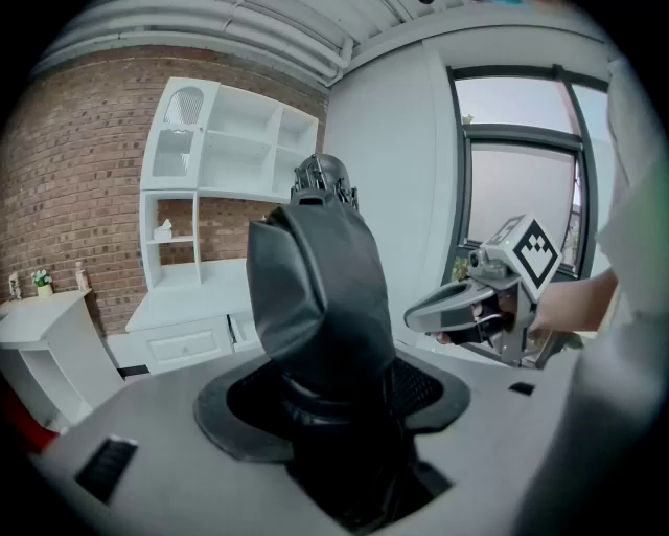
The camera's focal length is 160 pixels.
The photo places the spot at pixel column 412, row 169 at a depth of 34 inches.
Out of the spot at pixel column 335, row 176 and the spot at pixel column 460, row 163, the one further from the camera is the spot at pixel column 460, row 163.
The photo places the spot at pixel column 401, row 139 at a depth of 34 inches.
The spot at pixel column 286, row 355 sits 3 inches from the camera.
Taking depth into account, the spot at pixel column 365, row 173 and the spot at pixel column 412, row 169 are 15 inches apart.
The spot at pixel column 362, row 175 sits 45 inches from the camera.
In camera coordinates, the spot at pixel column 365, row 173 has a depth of 44 inches.
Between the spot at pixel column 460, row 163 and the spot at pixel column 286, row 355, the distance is 52 inches.
